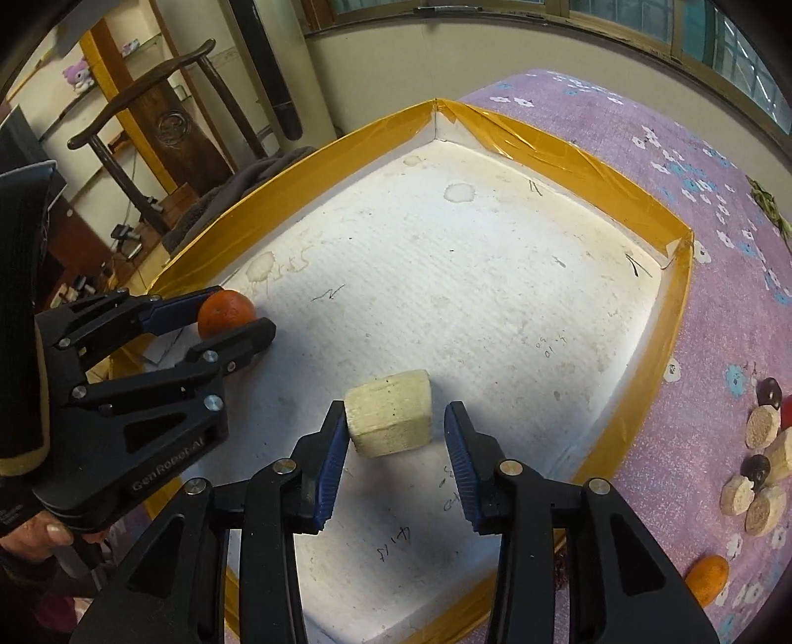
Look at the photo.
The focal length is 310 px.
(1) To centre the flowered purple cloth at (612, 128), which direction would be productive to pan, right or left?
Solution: right
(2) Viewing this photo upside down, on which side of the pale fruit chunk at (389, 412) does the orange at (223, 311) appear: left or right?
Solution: right
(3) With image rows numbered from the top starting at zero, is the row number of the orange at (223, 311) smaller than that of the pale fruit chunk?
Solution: yes
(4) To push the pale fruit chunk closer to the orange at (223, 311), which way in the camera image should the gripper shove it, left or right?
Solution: left
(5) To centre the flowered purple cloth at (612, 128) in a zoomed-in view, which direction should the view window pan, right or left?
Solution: right
